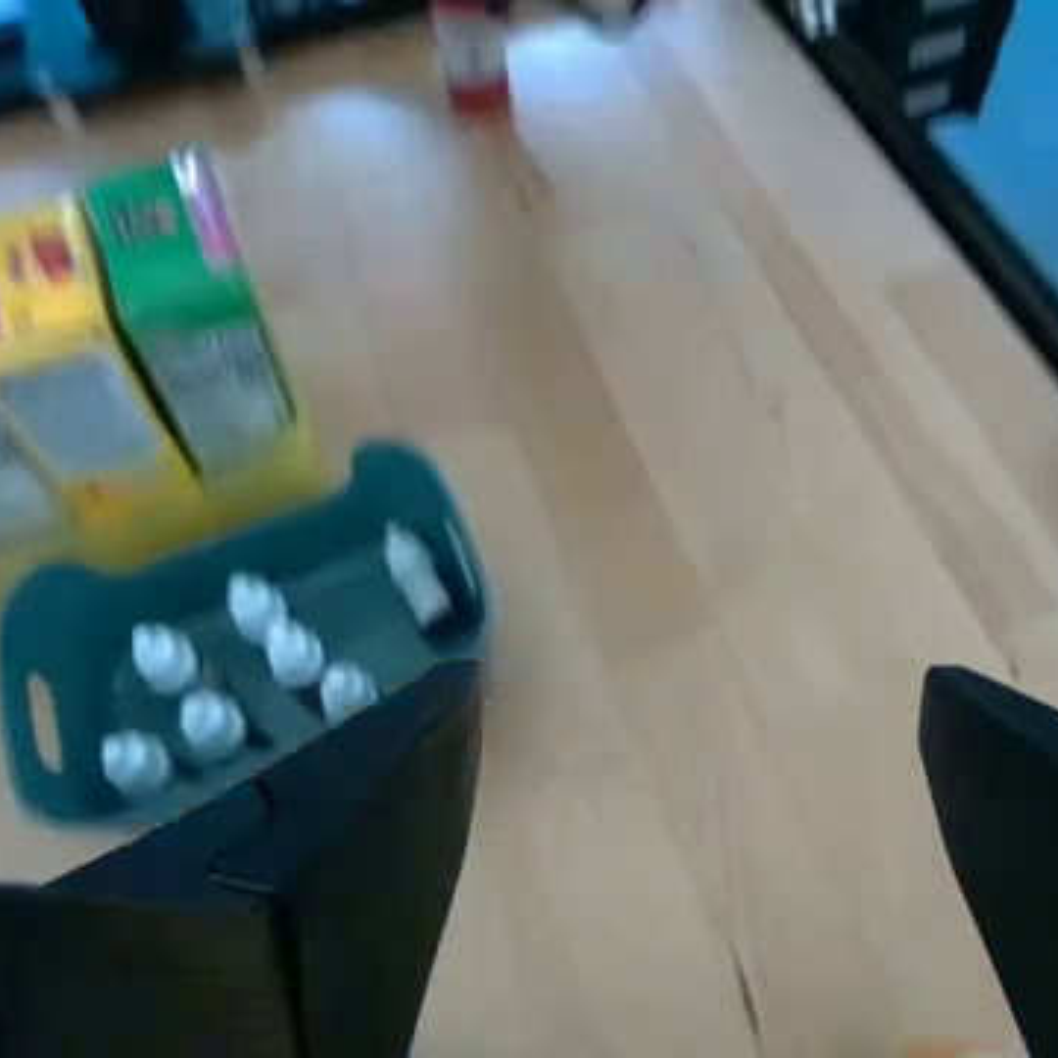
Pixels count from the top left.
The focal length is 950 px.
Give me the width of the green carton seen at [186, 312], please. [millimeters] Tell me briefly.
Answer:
Best guess: 40 mm.
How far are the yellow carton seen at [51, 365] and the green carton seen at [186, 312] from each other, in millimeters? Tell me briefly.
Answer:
~42 mm
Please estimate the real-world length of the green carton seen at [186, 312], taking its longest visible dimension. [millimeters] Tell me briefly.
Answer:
around 103 mm
